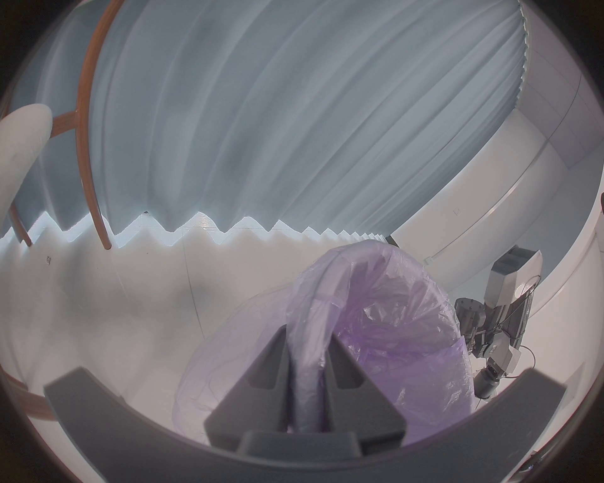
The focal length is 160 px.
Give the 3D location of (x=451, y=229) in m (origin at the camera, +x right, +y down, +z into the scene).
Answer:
(1.706, -0.148, 1.446)

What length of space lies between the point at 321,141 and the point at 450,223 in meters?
1.895

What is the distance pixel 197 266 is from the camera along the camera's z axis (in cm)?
47.4

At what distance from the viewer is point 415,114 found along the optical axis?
0.466 metres

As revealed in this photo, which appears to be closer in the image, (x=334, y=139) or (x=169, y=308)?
(x=169, y=308)

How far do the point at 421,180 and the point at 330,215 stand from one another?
2.643 ft

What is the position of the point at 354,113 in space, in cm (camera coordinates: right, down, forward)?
(16.2, -39.6, 40.6)

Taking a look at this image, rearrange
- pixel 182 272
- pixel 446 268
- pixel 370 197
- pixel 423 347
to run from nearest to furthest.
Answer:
pixel 423 347, pixel 182 272, pixel 370 197, pixel 446 268

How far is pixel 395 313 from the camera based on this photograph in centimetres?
17.4

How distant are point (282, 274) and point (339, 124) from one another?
598mm

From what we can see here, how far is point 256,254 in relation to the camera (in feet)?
2.175

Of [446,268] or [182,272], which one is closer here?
[182,272]

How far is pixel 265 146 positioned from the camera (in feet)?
1.297

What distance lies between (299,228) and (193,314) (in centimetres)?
64.9

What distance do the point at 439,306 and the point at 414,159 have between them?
3.101 feet

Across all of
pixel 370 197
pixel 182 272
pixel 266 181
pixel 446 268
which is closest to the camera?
pixel 182 272

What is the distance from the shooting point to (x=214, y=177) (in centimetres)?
46.8

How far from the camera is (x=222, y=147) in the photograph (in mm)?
399

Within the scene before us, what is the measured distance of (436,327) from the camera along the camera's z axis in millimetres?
151

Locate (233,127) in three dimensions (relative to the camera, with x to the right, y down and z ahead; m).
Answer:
(-0.185, -0.309, 0.365)

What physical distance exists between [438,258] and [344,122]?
1949 mm

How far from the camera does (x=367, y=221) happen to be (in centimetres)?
125.2

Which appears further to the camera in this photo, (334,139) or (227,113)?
(334,139)
